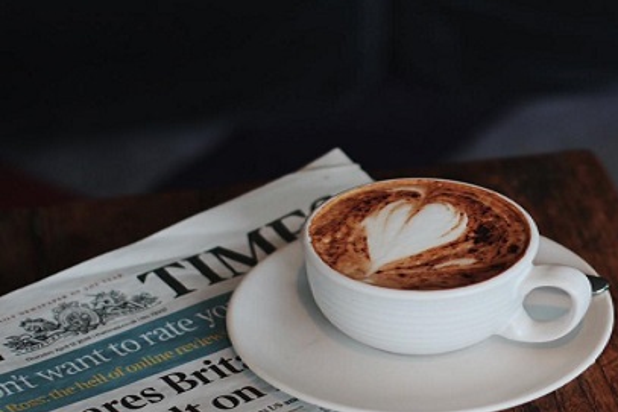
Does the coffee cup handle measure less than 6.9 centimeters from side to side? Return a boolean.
true
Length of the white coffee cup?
about 11.7 centimeters
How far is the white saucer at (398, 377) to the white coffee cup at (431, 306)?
about 3.7 centimeters
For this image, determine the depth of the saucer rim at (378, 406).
about 71.1 centimeters
